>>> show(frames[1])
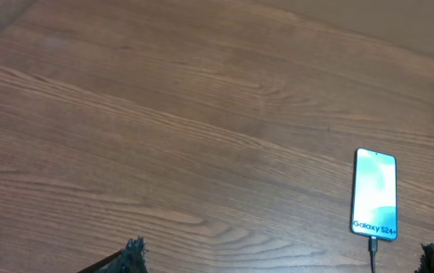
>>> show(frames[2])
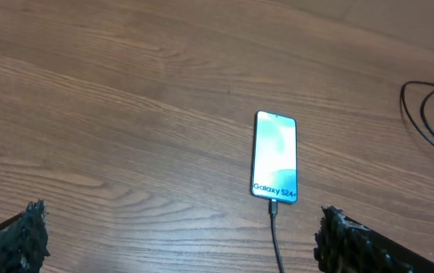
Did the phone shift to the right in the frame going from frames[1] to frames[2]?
No.
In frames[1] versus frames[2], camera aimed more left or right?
Left.
